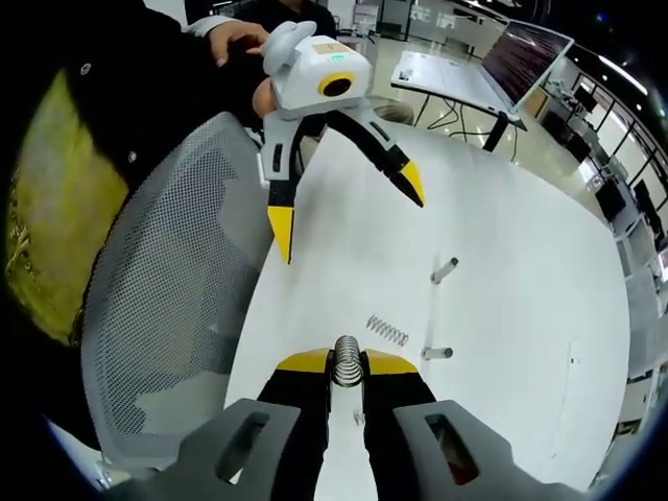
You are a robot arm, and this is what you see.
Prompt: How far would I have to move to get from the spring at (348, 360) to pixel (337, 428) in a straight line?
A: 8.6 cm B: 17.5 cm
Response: B

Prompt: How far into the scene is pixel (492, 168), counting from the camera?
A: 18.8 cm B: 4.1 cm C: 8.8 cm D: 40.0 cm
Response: D

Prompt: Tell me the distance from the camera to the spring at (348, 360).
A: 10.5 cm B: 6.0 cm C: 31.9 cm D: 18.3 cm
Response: A

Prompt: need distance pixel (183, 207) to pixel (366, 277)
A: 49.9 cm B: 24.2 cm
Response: B

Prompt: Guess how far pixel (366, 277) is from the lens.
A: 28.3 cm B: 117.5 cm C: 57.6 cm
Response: A

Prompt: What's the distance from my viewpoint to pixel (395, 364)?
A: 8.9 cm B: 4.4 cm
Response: A

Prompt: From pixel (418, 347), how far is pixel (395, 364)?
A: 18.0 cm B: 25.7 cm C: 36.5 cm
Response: A

